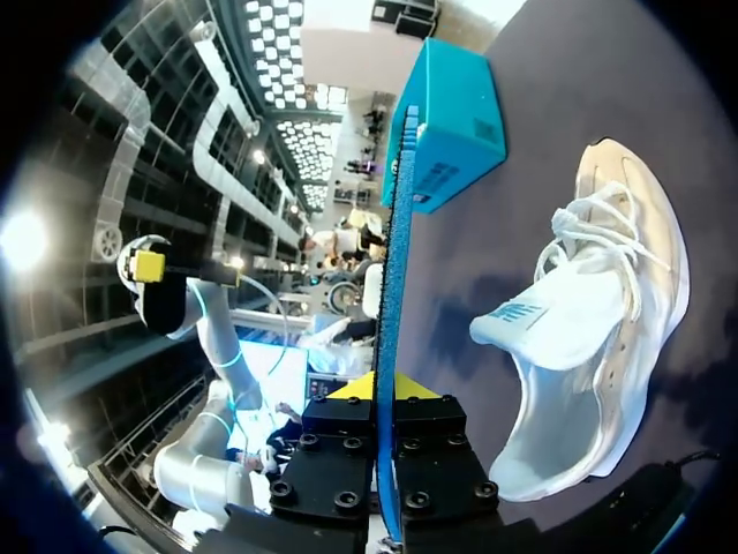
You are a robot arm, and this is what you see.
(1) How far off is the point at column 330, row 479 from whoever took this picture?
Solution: Estimated at 0.050 meters.
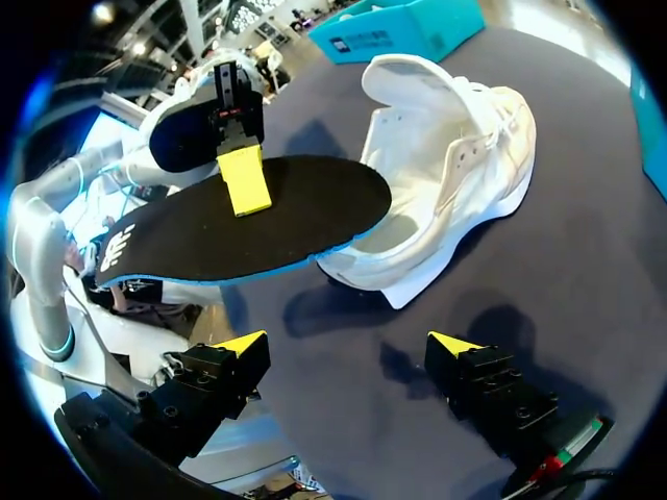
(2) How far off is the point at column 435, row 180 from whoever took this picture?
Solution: Estimated at 0.196 meters.
